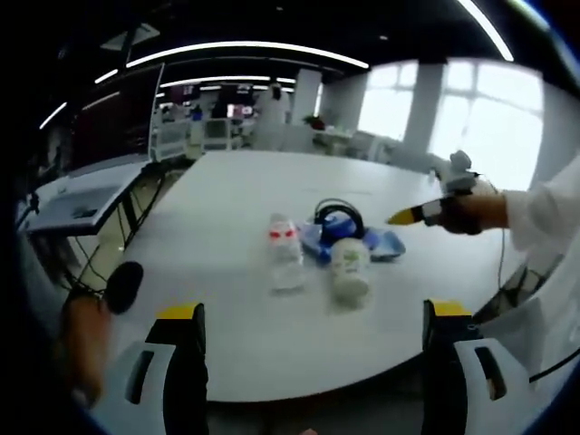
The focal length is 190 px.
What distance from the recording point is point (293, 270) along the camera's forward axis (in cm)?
29.5

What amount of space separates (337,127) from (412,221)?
3818mm

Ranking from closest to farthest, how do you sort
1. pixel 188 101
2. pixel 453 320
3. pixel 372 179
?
pixel 453 320, pixel 372 179, pixel 188 101

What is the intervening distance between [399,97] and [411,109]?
1.562ft

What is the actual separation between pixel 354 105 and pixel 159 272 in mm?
5292

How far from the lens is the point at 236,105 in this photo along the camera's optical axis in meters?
2.724

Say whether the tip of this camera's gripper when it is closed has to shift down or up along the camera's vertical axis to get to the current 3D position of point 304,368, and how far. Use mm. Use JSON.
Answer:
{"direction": "down", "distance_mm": 126}

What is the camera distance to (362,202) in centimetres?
64.2

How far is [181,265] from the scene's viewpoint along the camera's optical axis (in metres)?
0.285

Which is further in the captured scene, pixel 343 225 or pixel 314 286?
pixel 343 225

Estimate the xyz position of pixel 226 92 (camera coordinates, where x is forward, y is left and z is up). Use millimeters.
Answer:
(2513, 1418, 2214)

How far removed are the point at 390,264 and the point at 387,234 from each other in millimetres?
94

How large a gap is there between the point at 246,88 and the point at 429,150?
319.6 cm

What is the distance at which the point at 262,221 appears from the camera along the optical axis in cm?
44.7

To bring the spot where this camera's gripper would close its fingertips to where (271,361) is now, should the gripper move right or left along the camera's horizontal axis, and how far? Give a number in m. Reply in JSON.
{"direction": "left", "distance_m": 0.043}

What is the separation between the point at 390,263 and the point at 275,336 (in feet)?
0.919

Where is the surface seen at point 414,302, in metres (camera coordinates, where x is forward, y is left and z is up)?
(0.292, -0.193, -0.145)

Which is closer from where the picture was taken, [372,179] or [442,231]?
[442,231]

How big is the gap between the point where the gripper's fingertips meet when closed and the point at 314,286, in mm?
188

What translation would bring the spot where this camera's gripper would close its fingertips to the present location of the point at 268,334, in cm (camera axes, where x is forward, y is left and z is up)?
(9.4, 5.1, -9.7)

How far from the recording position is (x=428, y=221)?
29.5 centimetres

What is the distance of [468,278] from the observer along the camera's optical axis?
0.355m

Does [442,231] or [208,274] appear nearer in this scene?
[208,274]

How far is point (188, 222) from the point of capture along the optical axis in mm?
393

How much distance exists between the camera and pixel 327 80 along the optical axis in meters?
4.957

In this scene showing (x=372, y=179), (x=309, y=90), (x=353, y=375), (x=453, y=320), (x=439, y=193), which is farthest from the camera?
(x=309, y=90)

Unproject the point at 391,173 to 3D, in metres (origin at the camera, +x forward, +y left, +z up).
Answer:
(1.161, -0.546, 0.324)
